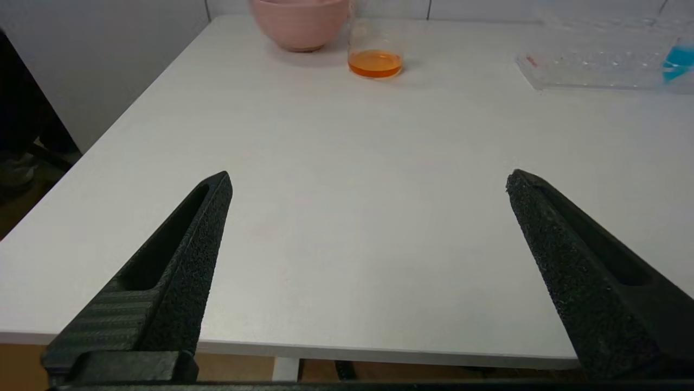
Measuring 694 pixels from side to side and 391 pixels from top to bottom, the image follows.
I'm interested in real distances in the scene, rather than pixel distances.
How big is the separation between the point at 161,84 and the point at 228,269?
0.309 m

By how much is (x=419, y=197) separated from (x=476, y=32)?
1.284 ft

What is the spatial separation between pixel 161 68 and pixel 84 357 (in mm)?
801

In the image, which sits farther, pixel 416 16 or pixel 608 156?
pixel 416 16

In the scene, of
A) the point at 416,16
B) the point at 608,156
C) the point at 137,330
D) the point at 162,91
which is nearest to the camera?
the point at 137,330

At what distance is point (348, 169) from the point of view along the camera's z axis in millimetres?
327

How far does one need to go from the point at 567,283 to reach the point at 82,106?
999mm

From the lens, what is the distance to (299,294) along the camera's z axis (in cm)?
23.4

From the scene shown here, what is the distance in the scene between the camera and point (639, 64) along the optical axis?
1.554 feet

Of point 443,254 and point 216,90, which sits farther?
point 216,90

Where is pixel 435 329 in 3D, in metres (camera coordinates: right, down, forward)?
(0.057, 0.085, 0.217)

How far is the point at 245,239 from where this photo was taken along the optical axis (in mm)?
268

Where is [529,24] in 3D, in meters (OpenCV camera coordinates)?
(0.313, -0.282, 0.582)

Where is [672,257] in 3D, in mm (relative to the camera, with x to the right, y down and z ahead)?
(245, 48, 258)

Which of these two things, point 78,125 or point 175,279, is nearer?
point 175,279

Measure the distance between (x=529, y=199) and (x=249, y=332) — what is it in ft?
0.582

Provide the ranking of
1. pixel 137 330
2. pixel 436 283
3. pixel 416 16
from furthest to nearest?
1. pixel 416 16
2. pixel 436 283
3. pixel 137 330

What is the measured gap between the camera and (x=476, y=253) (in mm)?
259

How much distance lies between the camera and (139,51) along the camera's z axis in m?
0.701

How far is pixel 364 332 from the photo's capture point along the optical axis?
215 millimetres

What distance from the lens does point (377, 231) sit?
274mm

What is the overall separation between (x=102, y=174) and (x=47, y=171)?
158.7 centimetres

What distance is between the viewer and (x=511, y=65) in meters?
0.477
